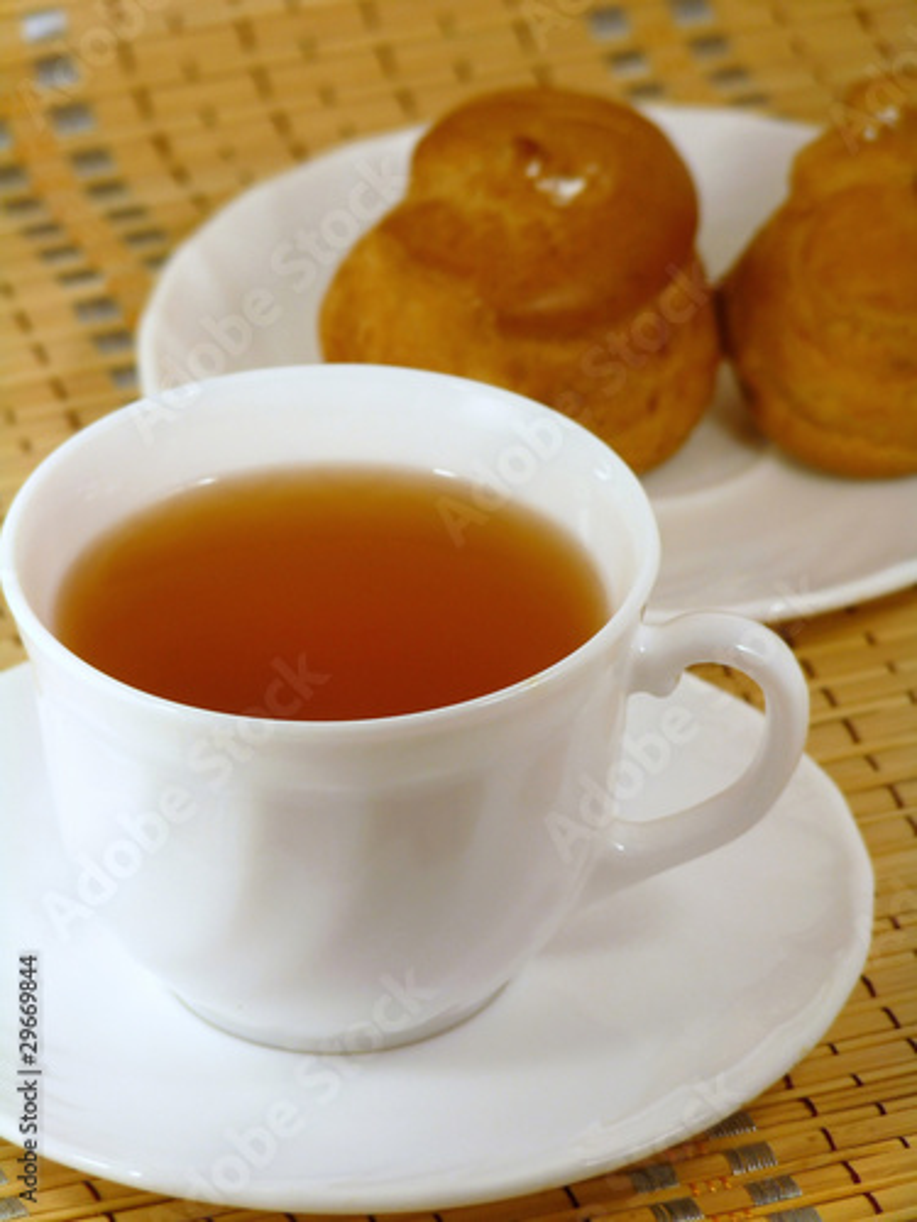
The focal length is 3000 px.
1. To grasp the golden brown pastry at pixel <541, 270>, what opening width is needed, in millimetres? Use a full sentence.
To fit around the golden brown pastry at pixel <541, 270>, the fingers should spread 63 millimetres.
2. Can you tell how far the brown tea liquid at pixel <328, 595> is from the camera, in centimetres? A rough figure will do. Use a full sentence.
The distance between the lens and the brown tea liquid at pixel <328, 595> is 41 centimetres.
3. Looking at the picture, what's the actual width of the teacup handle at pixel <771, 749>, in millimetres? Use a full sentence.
A gripper closing on the teacup handle at pixel <771, 749> needs an opening of about 24 millimetres.
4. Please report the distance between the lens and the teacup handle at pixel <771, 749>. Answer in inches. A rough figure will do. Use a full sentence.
The range from the camera to the teacup handle at pixel <771, 749> is 16 inches.
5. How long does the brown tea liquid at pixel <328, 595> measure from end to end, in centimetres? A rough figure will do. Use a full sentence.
The real-world length of the brown tea liquid at pixel <328, 595> comes to approximately 7 centimetres.
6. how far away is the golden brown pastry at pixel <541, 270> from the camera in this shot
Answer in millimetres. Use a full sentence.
In this image, the depth of the golden brown pastry at pixel <541, 270> is roughly 532 millimetres.
